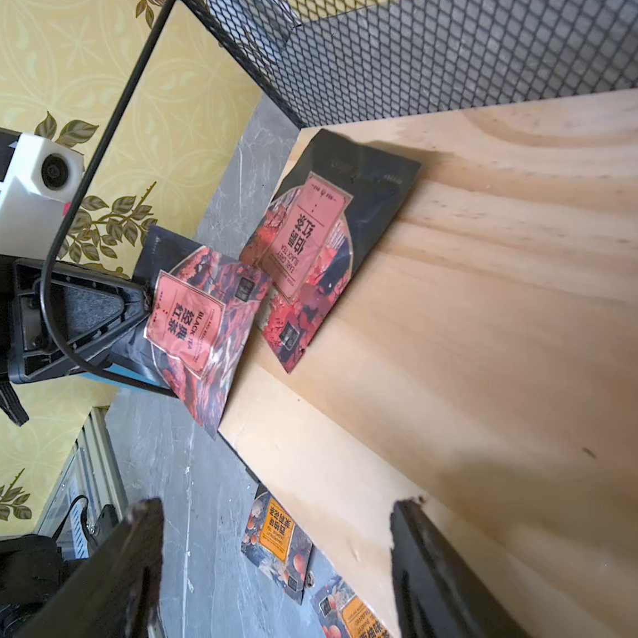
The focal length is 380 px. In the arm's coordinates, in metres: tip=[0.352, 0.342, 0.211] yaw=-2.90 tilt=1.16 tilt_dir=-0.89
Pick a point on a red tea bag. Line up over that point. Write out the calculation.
Red tea bag: at (202, 329)
Where the gripper would land: (344, 523)
Gap right in the image: about -0.058 m
Gap up in the image: about 0.074 m
Image right, in the arm's axes = (cos(yaw), sin(yaw)) = (cos(-2.90), sin(-2.90)) = (-0.971, -0.239)
Image up, in the arm's axes = (-sin(yaw), cos(yaw)) = (0.239, -0.971)
Move = gap right * image right + gap up * image up = -0.058 * (-0.971, -0.239) + 0.074 * (0.239, -0.971) = (0.074, -0.058) m
Goal = tip + move = (0.352, 0.342) + (0.074, -0.058) = (0.426, 0.284) m
Length of the move = sqrt(0.074^2 + (-0.058)^2) = 0.094 m
Lined up before the move (within 0.02 m)? 0.094 >= 0.02, so no
